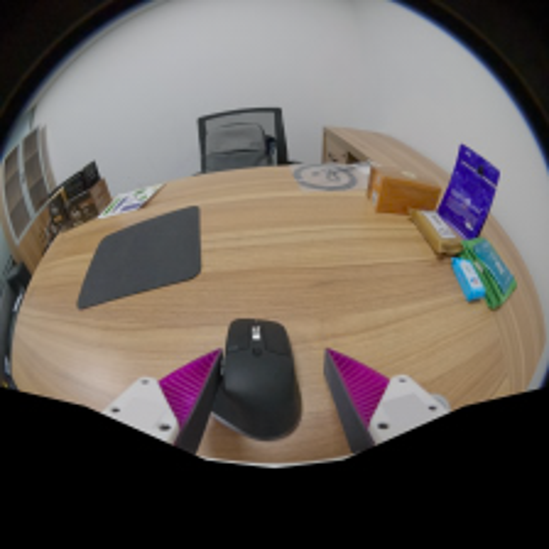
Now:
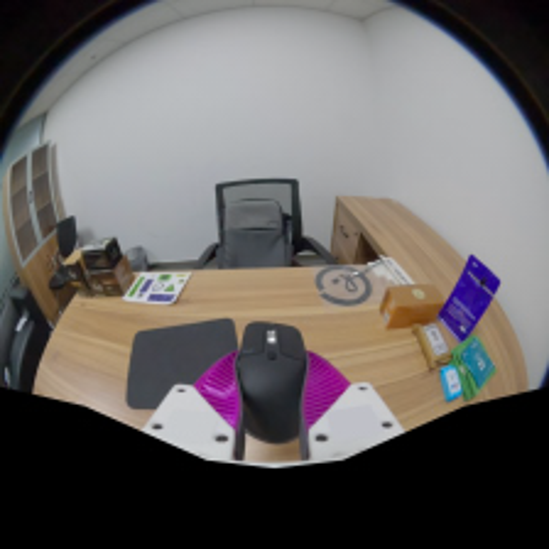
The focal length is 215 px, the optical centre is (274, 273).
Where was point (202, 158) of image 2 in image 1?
[187, 104]
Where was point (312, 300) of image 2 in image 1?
[289, 186]
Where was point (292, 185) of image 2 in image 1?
[276, 113]
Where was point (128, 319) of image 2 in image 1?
[99, 231]
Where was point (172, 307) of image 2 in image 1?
[142, 210]
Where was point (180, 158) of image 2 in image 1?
[165, 107]
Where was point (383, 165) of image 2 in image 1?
[373, 104]
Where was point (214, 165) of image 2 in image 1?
[199, 109]
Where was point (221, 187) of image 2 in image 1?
[204, 120]
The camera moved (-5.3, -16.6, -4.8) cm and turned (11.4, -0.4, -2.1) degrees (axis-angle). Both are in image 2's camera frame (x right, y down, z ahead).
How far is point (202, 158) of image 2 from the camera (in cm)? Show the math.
In image 1: (187, 104)
Lens distortion: too large to triangulate
Depth by eye ≈ 138.8 cm
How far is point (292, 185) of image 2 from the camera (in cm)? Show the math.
In image 1: (276, 113)
Lens distortion: too large to triangulate
Depth by eye ≈ 104.4 cm
